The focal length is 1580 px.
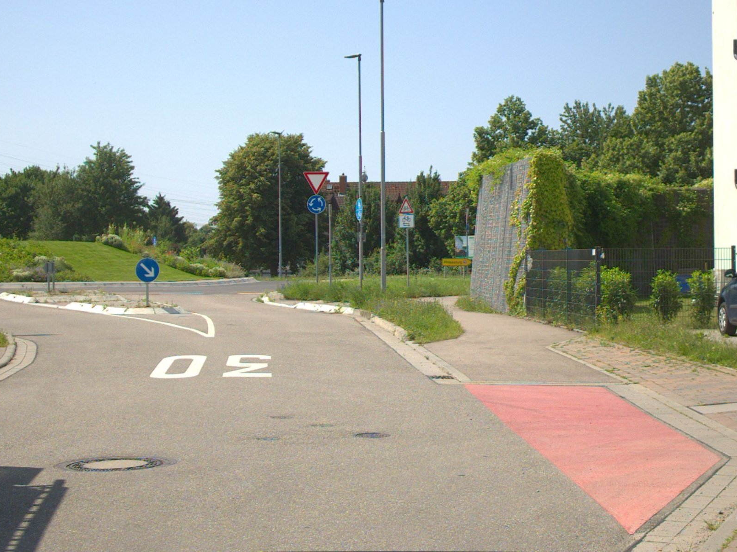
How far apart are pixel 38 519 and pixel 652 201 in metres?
46.4

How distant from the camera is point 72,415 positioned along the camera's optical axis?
14955mm

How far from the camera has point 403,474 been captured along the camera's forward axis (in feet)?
35.4

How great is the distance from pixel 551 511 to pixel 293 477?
1.94m

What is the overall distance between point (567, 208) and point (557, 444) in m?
23.7

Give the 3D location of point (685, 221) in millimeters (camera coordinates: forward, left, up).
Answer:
(55369, -11122, 1889)

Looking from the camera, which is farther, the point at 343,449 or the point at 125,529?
the point at 343,449

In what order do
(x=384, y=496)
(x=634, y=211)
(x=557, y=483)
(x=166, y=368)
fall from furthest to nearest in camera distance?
(x=634, y=211) > (x=166, y=368) > (x=557, y=483) > (x=384, y=496)

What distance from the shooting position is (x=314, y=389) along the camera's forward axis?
1720 cm

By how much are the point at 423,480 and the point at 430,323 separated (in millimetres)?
17869

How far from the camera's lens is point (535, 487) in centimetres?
1020

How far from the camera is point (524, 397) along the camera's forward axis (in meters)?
17.0

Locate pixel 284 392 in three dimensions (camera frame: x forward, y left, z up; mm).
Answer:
(16828, 890, -1234)

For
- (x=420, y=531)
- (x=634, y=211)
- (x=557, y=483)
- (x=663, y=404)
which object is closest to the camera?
(x=420, y=531)

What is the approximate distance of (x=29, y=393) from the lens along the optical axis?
17316 millimetres

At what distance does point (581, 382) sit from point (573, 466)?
7555 mm

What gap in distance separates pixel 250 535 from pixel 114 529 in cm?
75

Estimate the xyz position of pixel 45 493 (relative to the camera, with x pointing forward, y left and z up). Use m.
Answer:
(9.74, 1.99, -1.33)

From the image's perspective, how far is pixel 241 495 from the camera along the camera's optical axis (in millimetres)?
9714

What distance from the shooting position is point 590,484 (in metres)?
10.4

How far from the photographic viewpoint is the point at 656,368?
20365 mm

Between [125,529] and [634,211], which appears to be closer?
[125,529]

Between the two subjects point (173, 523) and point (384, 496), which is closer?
point (173, 523)
